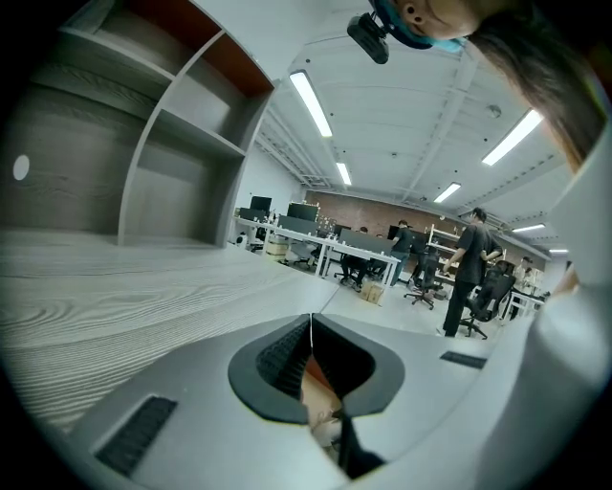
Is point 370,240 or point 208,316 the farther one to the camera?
point 370,240

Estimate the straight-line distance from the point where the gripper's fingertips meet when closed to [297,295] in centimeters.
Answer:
11.6

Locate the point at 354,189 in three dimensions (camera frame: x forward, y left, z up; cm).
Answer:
(452.9, -158.1, 180.8)

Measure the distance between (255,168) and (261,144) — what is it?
0.65 metres

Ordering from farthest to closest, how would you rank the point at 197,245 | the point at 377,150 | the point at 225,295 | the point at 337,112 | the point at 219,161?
the point at 377,150
the point at 337,112
the point at 219,161
the point at 197,245
the point at 225,295

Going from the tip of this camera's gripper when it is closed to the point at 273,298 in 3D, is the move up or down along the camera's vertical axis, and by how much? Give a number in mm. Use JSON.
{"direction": "down", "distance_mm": 22}

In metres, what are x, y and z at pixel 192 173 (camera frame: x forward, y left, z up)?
(0.339, 0.340, 0.210)

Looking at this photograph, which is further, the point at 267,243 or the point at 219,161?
the point at 267,243

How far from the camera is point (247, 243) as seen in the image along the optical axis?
129.65 inches

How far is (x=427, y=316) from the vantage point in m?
1.89

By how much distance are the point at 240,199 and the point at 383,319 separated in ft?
12.52

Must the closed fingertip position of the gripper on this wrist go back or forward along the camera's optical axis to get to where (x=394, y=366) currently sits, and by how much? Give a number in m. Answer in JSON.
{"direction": "back", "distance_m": 0.066}

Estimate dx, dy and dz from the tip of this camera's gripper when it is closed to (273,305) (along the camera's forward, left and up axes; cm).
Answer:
(6.3, 5.1, -2.5)

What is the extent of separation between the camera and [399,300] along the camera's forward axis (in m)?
2.52

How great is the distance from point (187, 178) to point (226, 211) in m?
0.16

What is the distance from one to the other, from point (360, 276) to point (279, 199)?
3.41 metres

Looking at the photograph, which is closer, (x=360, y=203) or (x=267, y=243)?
(x=267, y=243)

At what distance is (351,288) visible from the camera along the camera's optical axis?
2679 mm

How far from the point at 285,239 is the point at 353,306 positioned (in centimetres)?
190.7

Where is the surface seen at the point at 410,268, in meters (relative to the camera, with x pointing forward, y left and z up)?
(4.146, -3.429, -0.809)

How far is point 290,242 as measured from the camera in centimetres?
325.1

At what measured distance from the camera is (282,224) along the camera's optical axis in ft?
8.94

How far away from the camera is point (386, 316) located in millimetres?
1760

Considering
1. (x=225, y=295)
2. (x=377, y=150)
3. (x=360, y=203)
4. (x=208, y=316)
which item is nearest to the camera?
(x=208, y=316)

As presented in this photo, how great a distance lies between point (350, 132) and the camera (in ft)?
7.62

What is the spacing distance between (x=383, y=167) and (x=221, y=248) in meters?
4.04

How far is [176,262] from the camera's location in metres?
0.20
